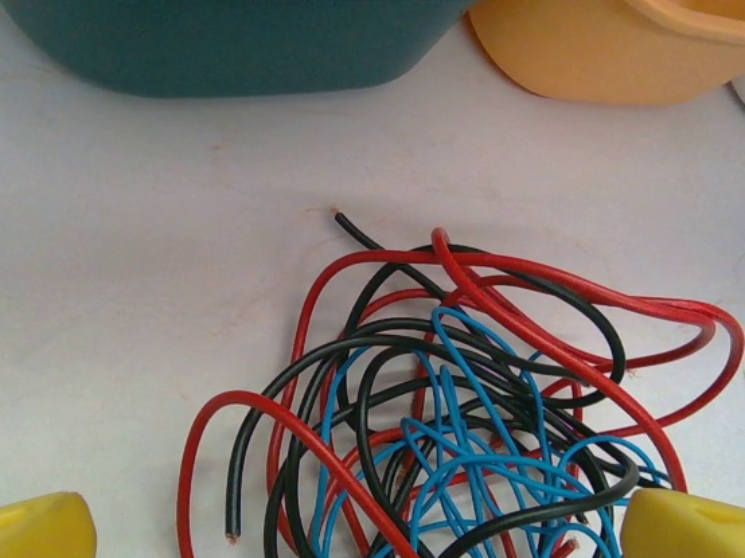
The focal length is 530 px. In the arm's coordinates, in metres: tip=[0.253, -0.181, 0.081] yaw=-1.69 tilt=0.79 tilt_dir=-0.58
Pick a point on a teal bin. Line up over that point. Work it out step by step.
Teal bin: at (226, 41)
Going straight down, the gripper lands at: (285, 499)
Offset right in the image ≈ -0.023 m
Offset up in the image ≈ 0.112 m
Image right, in the arm's axes = (cos(yaw), sin(yaw)) = (cos(-1.69), sin(-1.69)) = (-0.119, -0.993)
Image up, in the arm's axes = (-sin(yaw), cos(yaw)) = (0.993, -0.119)
Move = offset right × image right + offset up × image up = -0.023 × (-0.119, -0.993) + 0.112 × (0.993, -0.119) = (0.114, 0.010) m
New position = tip + move = (0.253, -0.181) + (0.114, 0.010) = (0.367, -0.171) m
Distance to move = √(0.114² + 0.010²) = 0.114 m
Already lined up (within 0.02 m)? 0.114 ≥ 0.02, so no
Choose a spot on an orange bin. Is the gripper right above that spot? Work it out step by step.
Orange bin: at (616, 54)
Going straight down, the gripper lands at: (285, 499)
Offset right in the image ≈ 0.113 m
Offset up in the image ≈ 0.149 m
Image right, in the arm's axes = (cos(yaw), sin(yaw)) = (cos(-1.69), sin(-1.69)) = (-0.119, -0.993)
Image up, in the arm's axes = (-sin(yaw), cos(yaw)) = (0.993, -0.119)
Move = offset right × image right + offset up × image up = 0.113 × (-0.119, -0.993) + 0.149 × (0.993, -0.119) = (0.135, -0.130) m
New position = tip + move = (0.253, -0.181) + (0.135, -0.130) = (0.388, -0.311) m
Distance to move = √(0.135² + (-0.130)²) = 0.187 m
Lined up (within 0.02 m)? 0.187 ≥ 0.02, so no
